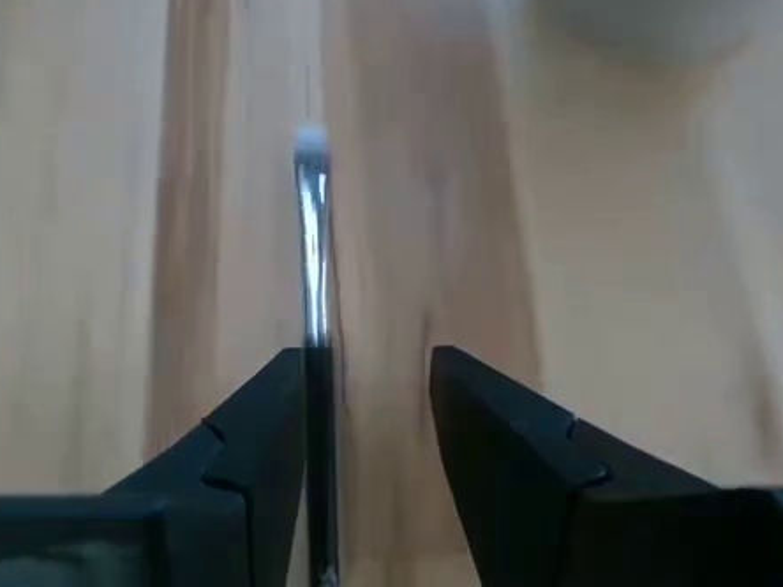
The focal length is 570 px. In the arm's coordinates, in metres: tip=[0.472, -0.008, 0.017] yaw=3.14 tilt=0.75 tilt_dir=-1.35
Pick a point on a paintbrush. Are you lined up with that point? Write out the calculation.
Paintbrush: pixel (313, 288)
Spot straight below the gripper: (386, 381)
Gap right in the image ≈ -0.016 m
Gap up in the image ≈ 0.022 m
Image right, in the arm's axes = (cos(yaw), sin(yaw)) = (cos(3.14), sin(3.14)) = (-1.000, 0.002)
Image up, in the arm's axes = (-sin(yaw), cos(yaw)) = (-0.002, -1.000)
Move = gap right × image right + gap up × image up = -0.016 × (-1.000, 0.002) + 0.022 × (-0.002, -1.000) = (0.016, -0.022) m
Target = tip + move = (0.472, -0.008) + (0.016, -0.022) = (0.488, -0.030) m
Length of the move = √(0.016² + (-0.022)²) = 0.027 m
Lined up (within 0.02 m)? 0.027 ≥ 0.02, so no
